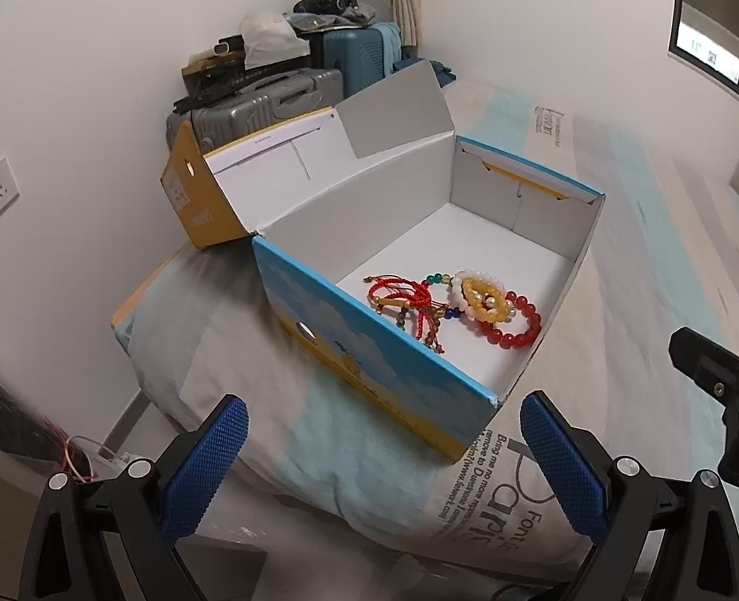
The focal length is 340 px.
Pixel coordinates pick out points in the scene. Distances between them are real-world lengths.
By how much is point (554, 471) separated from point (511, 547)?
0.834ft

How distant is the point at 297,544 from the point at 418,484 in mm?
607

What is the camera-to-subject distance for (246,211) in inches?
19.14

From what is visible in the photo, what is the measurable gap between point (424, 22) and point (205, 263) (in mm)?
1250

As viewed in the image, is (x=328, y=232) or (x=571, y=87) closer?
(x=328, y=232)

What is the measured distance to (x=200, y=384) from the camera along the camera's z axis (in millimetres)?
333

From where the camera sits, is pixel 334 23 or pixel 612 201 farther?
pixel 334 23

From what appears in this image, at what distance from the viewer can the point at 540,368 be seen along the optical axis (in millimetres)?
313

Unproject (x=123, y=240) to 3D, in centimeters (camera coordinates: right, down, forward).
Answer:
(-60.8, -14.9, 66.9)

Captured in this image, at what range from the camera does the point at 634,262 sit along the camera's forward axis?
444 millimetres

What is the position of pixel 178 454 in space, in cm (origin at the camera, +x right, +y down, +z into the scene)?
(-5.0, 4.0, 7.1)

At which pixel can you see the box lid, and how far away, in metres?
(276,159), 0.509 metres

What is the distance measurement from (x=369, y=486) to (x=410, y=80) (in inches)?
20.72

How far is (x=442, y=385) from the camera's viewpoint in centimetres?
19.6

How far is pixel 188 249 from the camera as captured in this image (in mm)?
447

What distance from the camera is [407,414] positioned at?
0.260m

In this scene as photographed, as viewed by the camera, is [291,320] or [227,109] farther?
[227,109]

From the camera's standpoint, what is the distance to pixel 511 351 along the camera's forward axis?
32.6 centimetres
